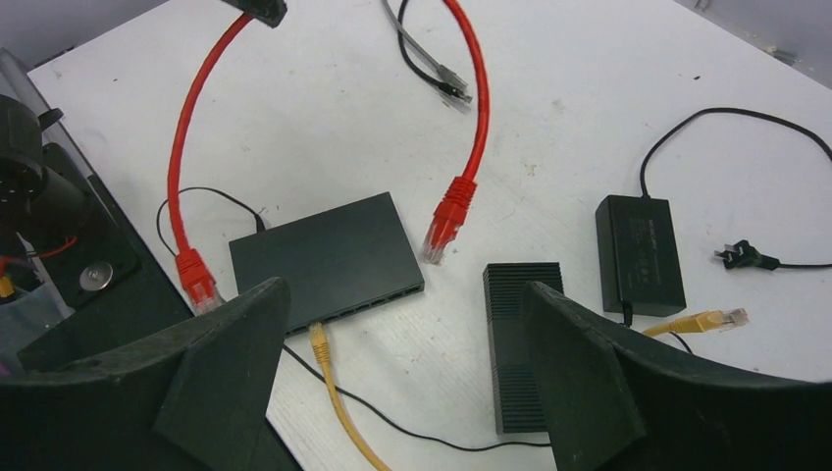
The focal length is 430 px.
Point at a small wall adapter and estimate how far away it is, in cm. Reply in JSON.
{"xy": [643, 289], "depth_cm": 36.0}
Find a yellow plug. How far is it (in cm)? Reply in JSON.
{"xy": [705, 321], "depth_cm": 25.2}
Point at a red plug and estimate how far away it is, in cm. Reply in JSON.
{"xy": [451, 210], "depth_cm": 19.1}
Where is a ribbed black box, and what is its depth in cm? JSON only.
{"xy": [518, 409], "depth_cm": 32.9}
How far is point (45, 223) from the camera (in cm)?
38.3
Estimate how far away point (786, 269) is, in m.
0.405
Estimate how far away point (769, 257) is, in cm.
39.4
